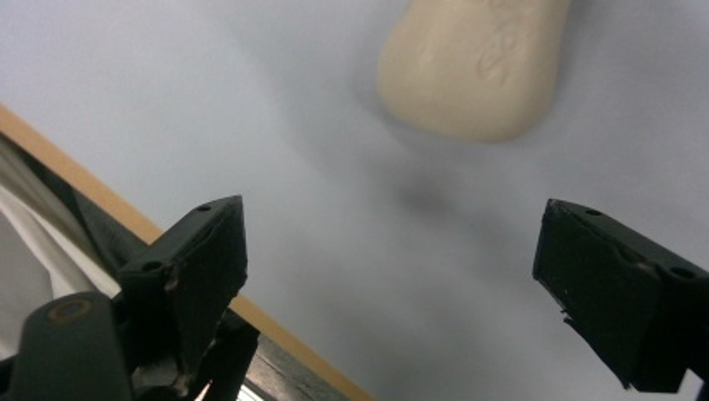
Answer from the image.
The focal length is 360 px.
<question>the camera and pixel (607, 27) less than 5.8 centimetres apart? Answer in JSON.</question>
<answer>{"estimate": false}</answer>
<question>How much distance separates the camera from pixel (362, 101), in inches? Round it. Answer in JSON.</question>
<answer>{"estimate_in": 5}</answer>
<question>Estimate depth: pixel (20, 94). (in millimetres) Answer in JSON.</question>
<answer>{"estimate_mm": 152}</answer>
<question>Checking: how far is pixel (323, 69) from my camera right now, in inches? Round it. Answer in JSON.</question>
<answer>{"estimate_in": 5}</answer>
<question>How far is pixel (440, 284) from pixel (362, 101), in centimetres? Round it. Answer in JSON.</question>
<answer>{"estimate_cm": 8}</answer>
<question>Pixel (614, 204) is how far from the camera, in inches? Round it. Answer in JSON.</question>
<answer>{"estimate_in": 5}</answer>
